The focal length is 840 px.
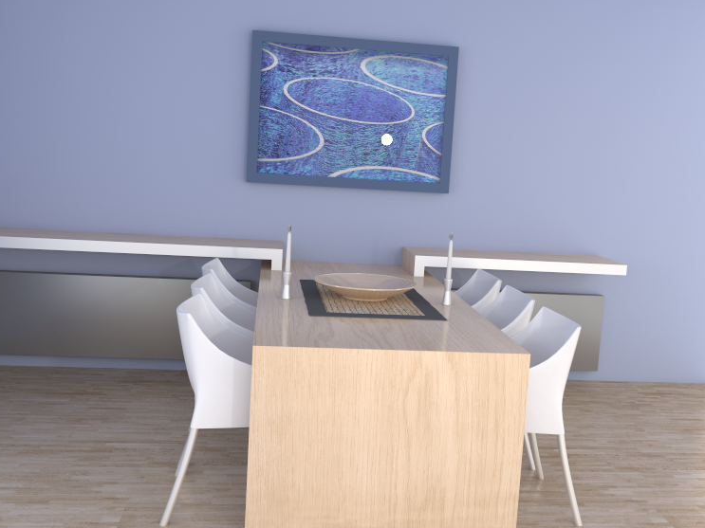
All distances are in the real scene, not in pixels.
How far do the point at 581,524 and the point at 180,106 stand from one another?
10.8 feet

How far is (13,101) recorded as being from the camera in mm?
5000

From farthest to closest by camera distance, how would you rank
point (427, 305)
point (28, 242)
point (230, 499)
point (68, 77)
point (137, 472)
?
point (68, 77) → point (28, 242) → point (427, 305) → point (137, 472) → point (230, 499)

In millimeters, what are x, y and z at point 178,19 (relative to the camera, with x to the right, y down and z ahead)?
(-1028, -1452, 5022)

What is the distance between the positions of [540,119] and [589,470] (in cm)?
235

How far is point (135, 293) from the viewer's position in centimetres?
513

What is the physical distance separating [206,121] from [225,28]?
56 centimetres

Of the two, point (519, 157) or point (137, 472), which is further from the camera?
point (519, 157)

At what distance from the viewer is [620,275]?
549 centimetres

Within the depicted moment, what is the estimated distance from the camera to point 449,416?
3.05 m

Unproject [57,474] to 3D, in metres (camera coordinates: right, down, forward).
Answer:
(-1.23, 0.88, 3.57)

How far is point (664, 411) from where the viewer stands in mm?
4927

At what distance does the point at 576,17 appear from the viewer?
524 cm

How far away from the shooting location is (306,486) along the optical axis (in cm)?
304

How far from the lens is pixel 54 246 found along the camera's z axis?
4684mm

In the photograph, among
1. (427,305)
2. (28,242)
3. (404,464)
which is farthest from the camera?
(28,242)

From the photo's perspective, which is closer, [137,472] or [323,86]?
[137,472]

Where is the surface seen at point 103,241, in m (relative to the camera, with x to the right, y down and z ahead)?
(-1.37, -0.13, 4.70)

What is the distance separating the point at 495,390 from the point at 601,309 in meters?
2.62

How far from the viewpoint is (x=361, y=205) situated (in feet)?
17.3

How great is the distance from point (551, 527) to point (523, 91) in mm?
2929

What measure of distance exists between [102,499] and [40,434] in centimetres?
85

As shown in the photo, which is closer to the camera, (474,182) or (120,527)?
(120,527)
